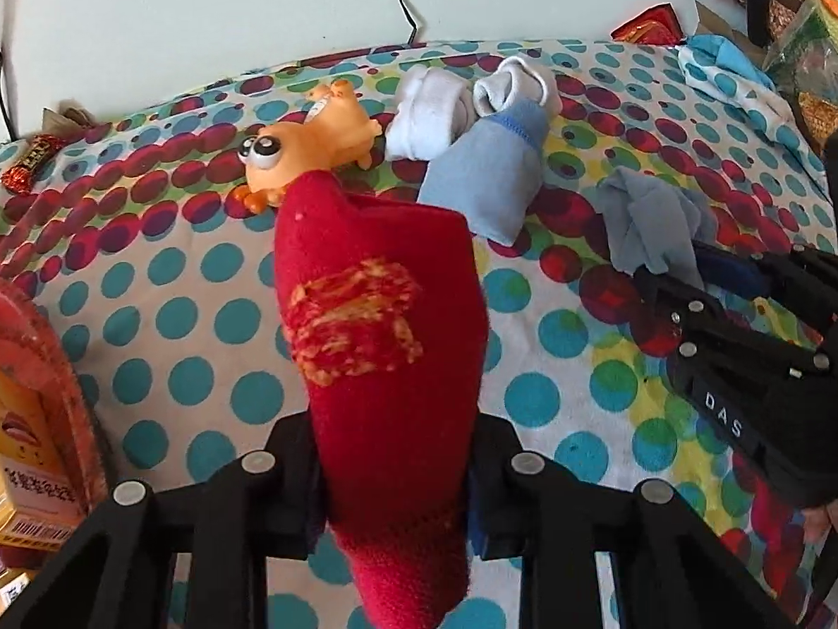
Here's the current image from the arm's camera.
(1) If this photo were mirrored side-to-side, on which side of centre would the polka-dot cloth at (149, 271) be: right or left?
Solution: right
(2) If this photo were rotated a quarter turn anticlockwise, which part would the polka-dot cloth at (149, 271) end up in, bottom or top?
Solution: bottom
